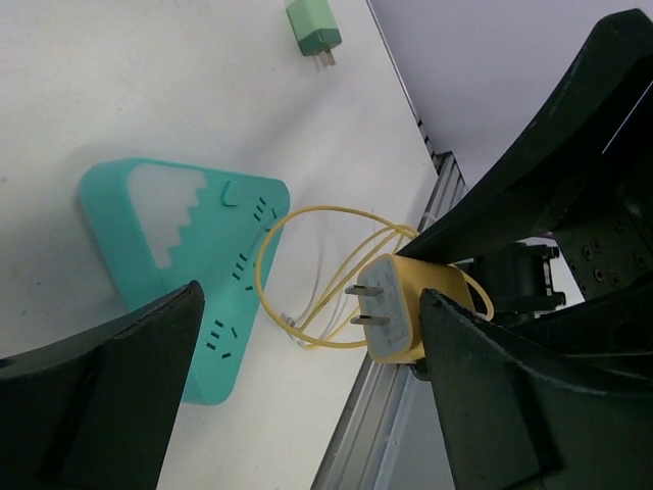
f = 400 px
Taken left-right from the claw, the yellow plug seen at 391,283 is located 3.2 centimetres to the right.
The distance separating the green plug seen at 311,17 from the fingertips is 30.6 centimetres.
From where the picture was taken, the yellow plug seen at 391,283 is about 15.8 centimetres away.
